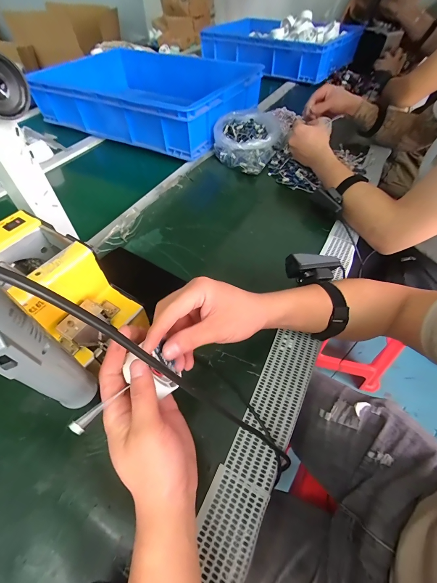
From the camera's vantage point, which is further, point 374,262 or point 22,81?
point 374,262

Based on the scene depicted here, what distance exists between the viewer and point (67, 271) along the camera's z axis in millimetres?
265

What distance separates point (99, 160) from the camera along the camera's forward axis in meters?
0.84

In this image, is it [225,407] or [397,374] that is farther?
[397,374]

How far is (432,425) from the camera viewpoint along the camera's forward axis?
97.4 centimetres

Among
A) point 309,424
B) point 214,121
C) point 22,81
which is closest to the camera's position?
point 22,81

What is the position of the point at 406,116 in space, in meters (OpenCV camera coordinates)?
(0.498, -0.464, 0.692)

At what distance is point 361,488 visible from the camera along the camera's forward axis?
0.41 metres

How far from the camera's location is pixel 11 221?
0.979ft

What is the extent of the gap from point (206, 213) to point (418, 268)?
1.532 ft

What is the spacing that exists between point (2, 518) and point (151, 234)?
1.403ft

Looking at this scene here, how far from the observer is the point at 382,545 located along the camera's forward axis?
1.074 ft

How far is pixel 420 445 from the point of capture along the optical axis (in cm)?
41.8

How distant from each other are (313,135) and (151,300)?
48.0 cm

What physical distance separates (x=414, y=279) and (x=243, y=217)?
0.40 metres

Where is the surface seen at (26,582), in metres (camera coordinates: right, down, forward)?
(-0.170, 0.257, 0.231)

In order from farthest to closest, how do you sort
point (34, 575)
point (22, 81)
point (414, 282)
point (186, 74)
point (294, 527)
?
point (186, 74) → point (414, 282) → point (294, 527) → point (22, 81) → point (34, 575)

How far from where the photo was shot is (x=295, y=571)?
0.36 meters

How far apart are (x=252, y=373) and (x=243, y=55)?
130.8 cm

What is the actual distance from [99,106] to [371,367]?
1.17 meters

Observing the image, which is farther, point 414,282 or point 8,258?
point 414,282

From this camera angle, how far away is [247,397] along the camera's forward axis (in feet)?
1.04

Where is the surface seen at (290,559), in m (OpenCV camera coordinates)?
(0.101, 0.376, 0.366)
